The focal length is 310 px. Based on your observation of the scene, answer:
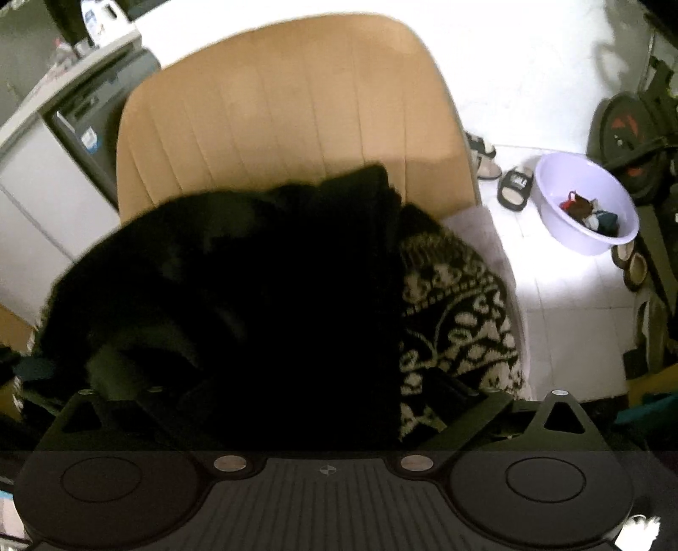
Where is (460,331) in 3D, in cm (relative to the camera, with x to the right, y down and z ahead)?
(7.9, 2.1, 17.3)

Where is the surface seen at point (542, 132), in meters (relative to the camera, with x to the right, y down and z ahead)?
(1.059, -0.792, 1.124)

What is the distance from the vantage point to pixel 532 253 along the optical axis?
981 millimetres

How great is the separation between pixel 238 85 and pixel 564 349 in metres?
1.084

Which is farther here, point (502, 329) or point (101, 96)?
point (101, 96)

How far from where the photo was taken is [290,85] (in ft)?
0.932

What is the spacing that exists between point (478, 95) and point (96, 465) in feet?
5.117

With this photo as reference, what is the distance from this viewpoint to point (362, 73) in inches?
10.47

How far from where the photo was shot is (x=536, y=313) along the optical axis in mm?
881

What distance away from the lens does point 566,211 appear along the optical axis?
39.51 inches

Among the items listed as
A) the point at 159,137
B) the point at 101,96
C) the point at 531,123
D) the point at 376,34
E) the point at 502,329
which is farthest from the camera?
the point at 531,123

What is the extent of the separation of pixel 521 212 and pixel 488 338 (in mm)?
1193

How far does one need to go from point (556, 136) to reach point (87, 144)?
2.033 meters

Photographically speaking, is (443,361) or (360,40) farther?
(360,40)

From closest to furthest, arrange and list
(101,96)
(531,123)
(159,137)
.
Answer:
(159,137) < (101,96) < (531,123)

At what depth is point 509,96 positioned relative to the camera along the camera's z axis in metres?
1.031

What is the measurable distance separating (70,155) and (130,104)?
79.2 centimetres

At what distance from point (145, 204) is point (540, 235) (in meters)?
1.257

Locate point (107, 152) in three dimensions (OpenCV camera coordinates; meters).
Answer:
(-0.808, -0.526, 0.882)

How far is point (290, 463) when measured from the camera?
0.189 feet

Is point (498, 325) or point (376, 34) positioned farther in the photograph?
point (376, 34)

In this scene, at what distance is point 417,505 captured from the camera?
0.045m

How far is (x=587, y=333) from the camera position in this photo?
0.787 meters
